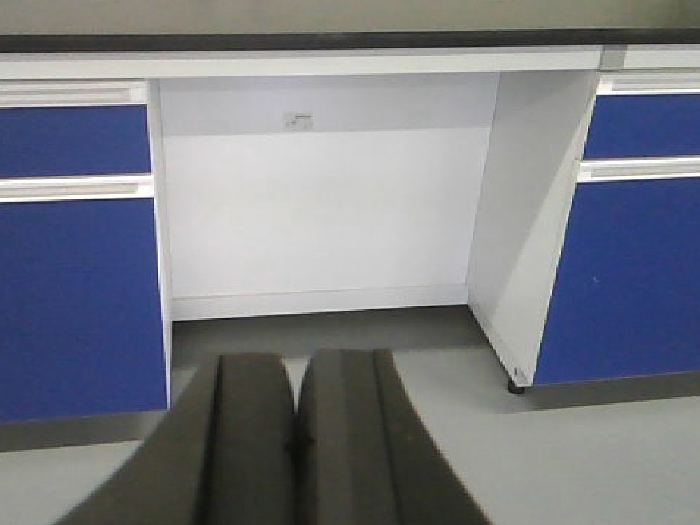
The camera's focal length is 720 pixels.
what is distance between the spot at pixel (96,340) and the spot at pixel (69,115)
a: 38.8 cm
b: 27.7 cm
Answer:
a
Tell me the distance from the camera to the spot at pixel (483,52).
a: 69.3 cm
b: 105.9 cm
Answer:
b
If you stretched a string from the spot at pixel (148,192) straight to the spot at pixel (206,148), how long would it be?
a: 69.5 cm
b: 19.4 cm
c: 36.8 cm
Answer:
c
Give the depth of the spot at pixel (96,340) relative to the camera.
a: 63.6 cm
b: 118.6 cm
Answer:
b
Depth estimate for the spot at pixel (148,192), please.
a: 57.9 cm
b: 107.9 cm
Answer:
b
